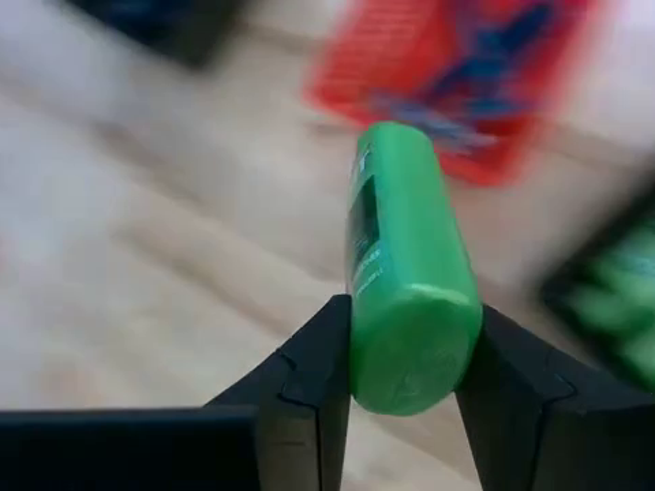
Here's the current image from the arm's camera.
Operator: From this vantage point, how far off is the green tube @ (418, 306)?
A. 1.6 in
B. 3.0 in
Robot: B. 3.0 in
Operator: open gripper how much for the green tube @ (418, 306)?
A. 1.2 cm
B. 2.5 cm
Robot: B. 2.5 cm
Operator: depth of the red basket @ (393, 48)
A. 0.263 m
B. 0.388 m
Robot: A. 0.263 m
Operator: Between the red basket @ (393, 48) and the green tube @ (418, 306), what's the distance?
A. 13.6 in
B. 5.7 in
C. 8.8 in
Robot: C. 8.8 in
